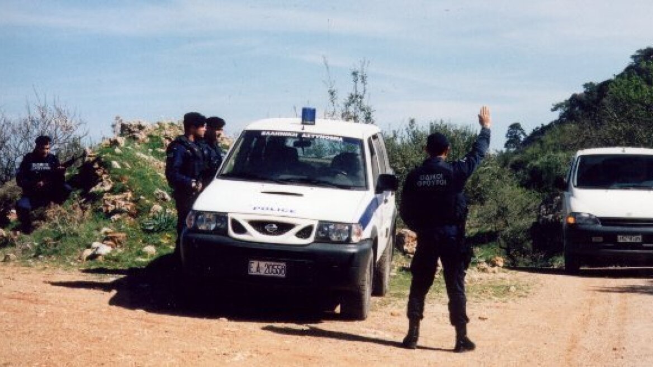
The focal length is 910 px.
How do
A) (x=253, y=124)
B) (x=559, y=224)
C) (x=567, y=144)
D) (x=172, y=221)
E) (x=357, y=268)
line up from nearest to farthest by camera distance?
(x=357, y=268), (x=253, y=124), (x=172, y=221), (x=559, y=224), (x=567, y=144)

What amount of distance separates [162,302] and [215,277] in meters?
1.33

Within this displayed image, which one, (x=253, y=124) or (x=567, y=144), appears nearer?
(x=253, y=124)

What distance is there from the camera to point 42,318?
7590mm

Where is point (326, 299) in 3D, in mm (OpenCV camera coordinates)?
(-3, 1351, 10609)

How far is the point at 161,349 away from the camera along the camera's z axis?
6.66m

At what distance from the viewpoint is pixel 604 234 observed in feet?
46.0

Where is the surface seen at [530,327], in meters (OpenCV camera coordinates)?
(2.10, 1.49, 9.41)

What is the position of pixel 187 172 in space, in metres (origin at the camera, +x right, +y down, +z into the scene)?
(-1.59, -0.13, 10.45)

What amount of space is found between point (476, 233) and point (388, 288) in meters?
11.6

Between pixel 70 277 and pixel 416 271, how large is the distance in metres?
5.18

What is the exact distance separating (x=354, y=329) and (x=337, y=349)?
49.6 inches

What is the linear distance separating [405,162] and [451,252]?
1583 centimetres

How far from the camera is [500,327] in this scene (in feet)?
30.7

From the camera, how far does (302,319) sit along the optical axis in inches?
359

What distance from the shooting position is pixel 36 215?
48.5 feet

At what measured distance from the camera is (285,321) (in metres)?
8.93

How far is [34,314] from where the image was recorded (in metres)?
7.77

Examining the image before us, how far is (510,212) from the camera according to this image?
2311cm

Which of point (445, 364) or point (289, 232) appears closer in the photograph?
point (445, 364)

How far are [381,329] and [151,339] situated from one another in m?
2.61

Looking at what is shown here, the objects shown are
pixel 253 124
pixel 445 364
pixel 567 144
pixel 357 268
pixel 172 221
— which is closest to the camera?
pixel 445 364
